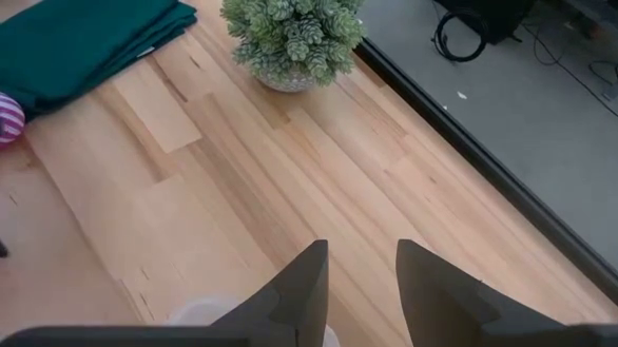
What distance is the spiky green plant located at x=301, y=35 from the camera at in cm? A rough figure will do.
32 cm from the camera.

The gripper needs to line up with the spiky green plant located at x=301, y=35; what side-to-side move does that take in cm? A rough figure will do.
Just about 4 cm left.

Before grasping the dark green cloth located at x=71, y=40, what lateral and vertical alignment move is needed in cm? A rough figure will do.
Move the gripper 30 cm left and 8 cm up.

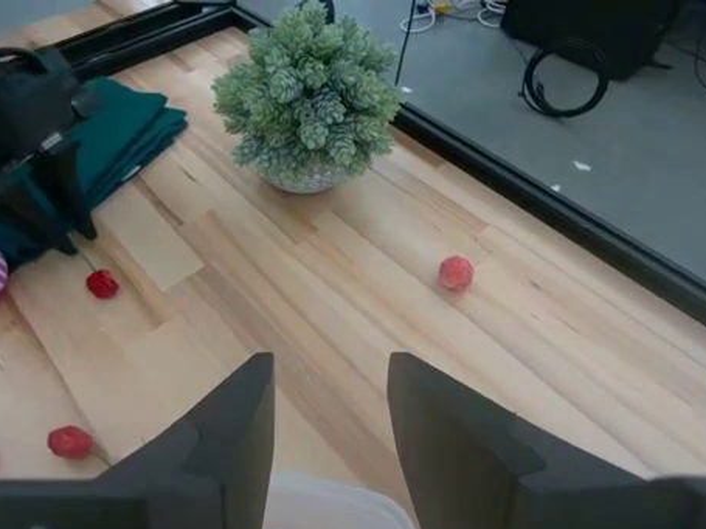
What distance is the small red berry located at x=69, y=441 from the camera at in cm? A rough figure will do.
31 cm from the camera.

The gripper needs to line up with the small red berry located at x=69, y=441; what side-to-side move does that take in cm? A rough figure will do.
Just about 15 cm left.

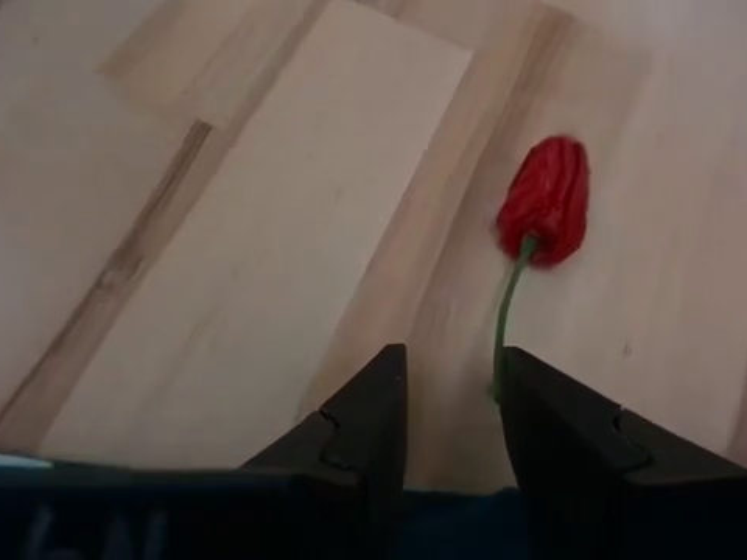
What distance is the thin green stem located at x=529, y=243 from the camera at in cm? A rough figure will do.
12 cm from the camera.

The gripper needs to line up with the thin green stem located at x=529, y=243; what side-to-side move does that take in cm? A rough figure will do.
Just about 2 cm right.

